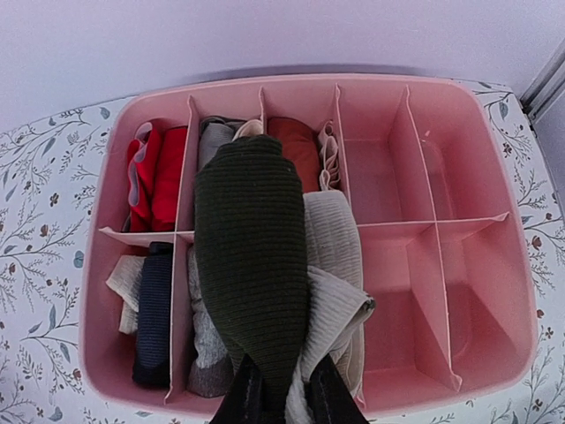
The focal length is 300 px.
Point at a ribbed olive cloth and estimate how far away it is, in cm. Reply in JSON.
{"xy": [250, 238], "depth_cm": 8.9}
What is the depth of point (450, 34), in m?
0.258
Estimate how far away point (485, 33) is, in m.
0.246
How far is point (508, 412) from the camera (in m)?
0.184
